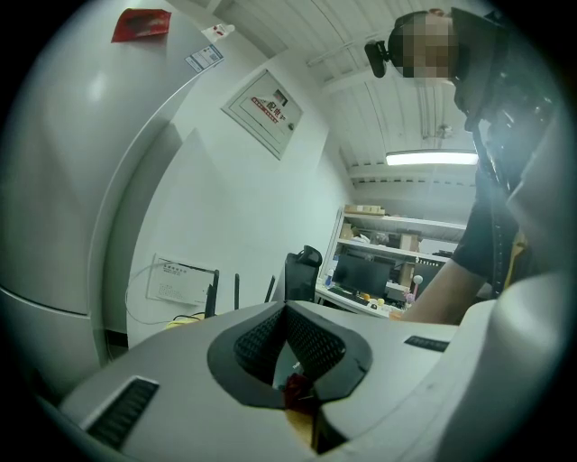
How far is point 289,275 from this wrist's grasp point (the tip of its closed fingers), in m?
0.99

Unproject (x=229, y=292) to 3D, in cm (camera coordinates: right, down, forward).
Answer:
(-34.6, 36.2, 73.8)

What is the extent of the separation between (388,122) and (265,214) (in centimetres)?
198.8

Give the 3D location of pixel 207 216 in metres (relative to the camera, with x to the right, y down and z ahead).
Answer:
(-0.388, -0.078, 0.606)

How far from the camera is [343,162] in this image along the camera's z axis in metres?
2.12

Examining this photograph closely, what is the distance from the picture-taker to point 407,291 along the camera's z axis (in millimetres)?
978

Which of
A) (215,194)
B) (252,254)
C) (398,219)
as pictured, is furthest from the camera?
(398,219)

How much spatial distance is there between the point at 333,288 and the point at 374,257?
1167mm

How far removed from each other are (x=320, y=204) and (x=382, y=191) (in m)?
1.63

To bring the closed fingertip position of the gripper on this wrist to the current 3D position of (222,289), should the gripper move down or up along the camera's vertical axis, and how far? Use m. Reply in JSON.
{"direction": "down", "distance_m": 0.274}

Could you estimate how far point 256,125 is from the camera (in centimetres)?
69.0

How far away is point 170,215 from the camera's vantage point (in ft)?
1.59

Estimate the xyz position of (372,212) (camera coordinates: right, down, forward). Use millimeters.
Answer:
(1185, -273, 1711)

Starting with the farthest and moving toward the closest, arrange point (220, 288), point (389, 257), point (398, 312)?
point (389, 257)
point (398, 312)
point (220, 288)

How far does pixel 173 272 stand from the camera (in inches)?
19.92

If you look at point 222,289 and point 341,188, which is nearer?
point 222,289

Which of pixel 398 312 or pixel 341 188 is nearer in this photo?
pixel 398 312

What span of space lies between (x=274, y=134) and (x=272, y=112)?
170mm

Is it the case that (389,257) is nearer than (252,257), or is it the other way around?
(252,257)

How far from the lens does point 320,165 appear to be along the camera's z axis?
157.4cm

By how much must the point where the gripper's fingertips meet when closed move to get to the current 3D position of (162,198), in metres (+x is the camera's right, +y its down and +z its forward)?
(-0.537, -0.194, 0.340)

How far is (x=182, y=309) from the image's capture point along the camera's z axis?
0.54m

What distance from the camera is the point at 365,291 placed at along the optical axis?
131.2cm

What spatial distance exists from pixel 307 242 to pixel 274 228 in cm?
75.1

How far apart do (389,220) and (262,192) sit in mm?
1771

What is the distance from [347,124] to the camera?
60.32 inches

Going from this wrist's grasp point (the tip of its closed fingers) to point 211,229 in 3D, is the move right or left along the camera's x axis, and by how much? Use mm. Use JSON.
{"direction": "left", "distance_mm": 387}
